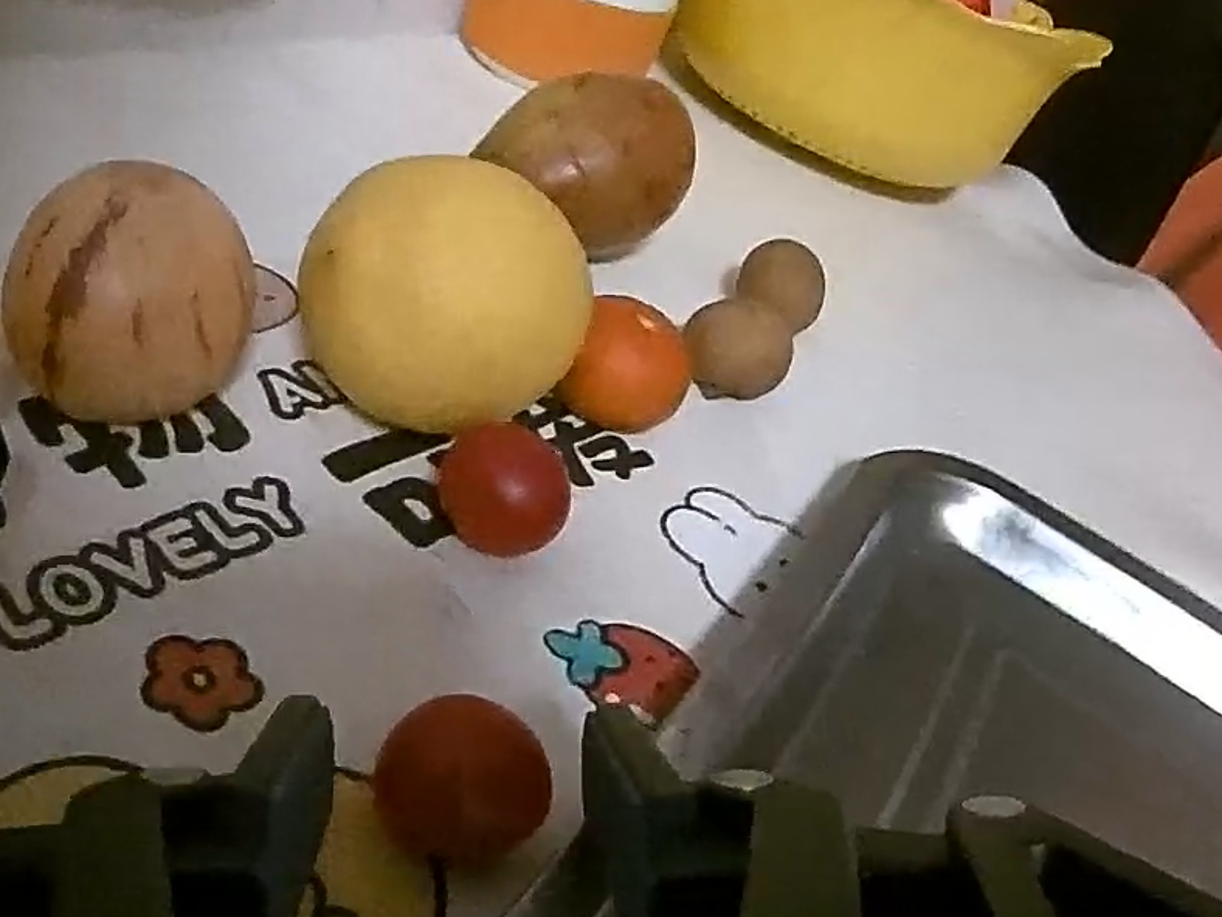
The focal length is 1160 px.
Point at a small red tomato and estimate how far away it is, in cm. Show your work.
Pixel: (461, 775)
Edges: (398, 721), (522, 845)
Size in pixels = √((522 - 398)² + (845 - 721)²) = 175 px
Real size ≈ 2.5 cm
Distance = focal length · real size / size in pixels = 1160 · 2.5 / 175 = 16.6 cm
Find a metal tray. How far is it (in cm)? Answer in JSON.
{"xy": [1205, 627], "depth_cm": 25.7}
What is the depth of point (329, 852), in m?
0.161
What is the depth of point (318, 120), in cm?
35.2
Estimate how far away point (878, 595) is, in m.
0.247
